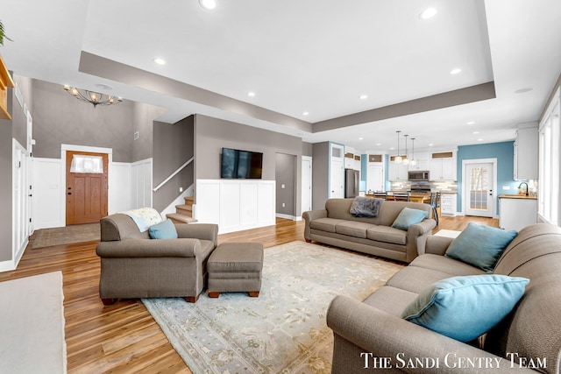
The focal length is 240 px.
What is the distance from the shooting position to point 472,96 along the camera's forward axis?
13.0ft

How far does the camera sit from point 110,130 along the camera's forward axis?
7129 mm

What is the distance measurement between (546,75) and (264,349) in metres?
4.42

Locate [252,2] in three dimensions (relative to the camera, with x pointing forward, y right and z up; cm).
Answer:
(216, -25, 166)

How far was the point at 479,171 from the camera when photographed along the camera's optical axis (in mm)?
8219

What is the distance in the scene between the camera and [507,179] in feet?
24.9

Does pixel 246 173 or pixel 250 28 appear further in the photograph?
pixel 246 173

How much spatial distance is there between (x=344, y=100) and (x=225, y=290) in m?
3.99

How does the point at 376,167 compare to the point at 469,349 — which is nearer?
the point at 469,349

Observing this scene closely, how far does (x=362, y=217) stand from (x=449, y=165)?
6.41 m

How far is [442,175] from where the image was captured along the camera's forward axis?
29.2ft

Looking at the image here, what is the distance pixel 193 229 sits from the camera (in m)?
2.98

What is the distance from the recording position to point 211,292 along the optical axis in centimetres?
239

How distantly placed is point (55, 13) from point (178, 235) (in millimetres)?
2343

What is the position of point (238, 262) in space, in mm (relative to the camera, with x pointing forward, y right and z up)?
(2373, -410, -743)

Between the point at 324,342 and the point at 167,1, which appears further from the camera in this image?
the point at 167,1

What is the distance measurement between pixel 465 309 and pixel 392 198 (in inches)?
249

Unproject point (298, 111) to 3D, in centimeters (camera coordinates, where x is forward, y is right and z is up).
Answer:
(549, 41, 172)

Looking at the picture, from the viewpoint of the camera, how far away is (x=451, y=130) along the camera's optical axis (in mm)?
6164

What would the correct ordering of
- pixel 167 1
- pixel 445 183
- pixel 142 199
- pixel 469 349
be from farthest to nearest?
pixel 445 183
pixel 142 199
pixel 167 1
pixel 469 349

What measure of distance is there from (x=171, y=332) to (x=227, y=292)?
0.72m

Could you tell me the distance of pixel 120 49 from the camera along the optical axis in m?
2.98

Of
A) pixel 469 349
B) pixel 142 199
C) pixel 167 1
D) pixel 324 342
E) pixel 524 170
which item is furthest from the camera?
pixel 142 199
